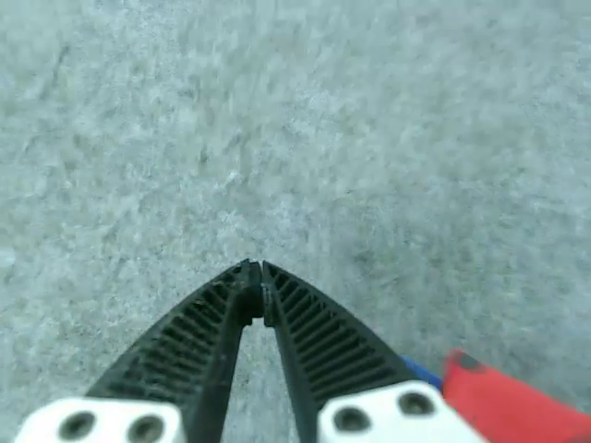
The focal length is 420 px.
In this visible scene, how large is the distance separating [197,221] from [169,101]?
0.234 feet

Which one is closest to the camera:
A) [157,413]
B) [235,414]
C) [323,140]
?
[157,413]

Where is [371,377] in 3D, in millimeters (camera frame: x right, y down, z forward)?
(17, 33, 86)

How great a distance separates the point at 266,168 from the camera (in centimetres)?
23.3

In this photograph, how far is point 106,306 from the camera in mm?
207

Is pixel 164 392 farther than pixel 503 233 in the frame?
No

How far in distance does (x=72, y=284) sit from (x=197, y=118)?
0.11 metres

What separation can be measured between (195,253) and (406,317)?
11.6cm

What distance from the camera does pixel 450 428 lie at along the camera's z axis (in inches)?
2.89

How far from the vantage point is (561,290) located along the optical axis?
235 mm

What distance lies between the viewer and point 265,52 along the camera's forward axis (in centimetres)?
25.0

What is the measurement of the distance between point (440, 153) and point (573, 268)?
9.9cm

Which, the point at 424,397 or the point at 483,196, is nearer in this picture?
the point at 424,397

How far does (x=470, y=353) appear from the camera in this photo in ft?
0.72

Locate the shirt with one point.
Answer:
[512,410]

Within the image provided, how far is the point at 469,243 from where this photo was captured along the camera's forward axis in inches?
9.25

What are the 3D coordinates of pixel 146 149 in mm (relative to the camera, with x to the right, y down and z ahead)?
(-78, -36, 228)

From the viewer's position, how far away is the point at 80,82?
0.23 metres
